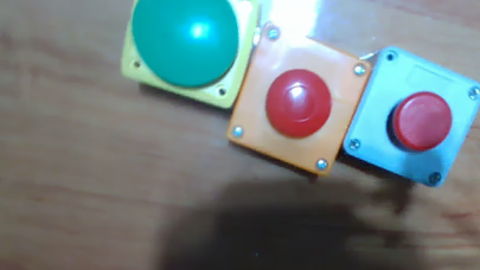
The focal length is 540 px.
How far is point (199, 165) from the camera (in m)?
0.411
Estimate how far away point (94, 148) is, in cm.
40.4
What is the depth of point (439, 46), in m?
0.403
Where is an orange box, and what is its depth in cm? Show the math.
Pixel: (306, 79)
Opposite edges: (275, 158), (319, 43)
Size in pixels = sqrt((319 - 275)^2 + (158 - 43)^2) = 123 px
Real size: about 7.7 cm
Distance from the camera = focal length * real size / size in pixels = 540 * 7.7 / 123 = 33.8 cm
